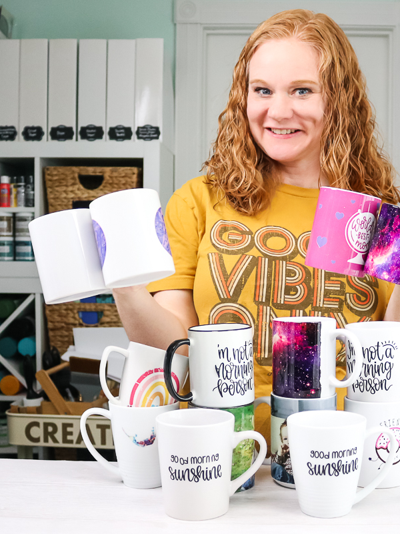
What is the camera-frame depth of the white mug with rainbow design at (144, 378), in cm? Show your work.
Edges: (99, 374), (188, 374)
Physical size across the line of sight ≈ 10.1 cm
Apparent size = 188 − 99 = 89 px
Focal length ≈ 570 px
Distance from the camera = focal length × physical size / apparent size = 570 × 10.1 / 89 = 64.7 cm
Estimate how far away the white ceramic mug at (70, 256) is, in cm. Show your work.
Edges: (57, 211), (79, 299)
Physical size across the line of sight ≈ 10.4 cm
Apparent size = √((79 − 57)² + (299 − 211)²) = 91 px
Distance from the camera = focal length × physical size / apparent size = 570 × 10.4 / 91 = 65.1 cm
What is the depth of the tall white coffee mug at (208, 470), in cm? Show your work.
Edges: (204, 408), (204, 519)
Physical size across the line of sight ≈ 10.9 cm
Apparent size = 519 − 408 = 111 px
Distance from the camera = focal length × physical size / apparent size = 570 × 10.9 / 111 = 56.0 cm
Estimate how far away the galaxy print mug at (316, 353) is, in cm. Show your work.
Edges: (272, 357), (362, 357)
Physical size across the line of sight ≈ 9.9 cm
Apparent size = 362 − 272 = 90 px
Distance from the camera = focal length × physical size / apparent size = 570 × 9.9 / 90 = 62.7 cm
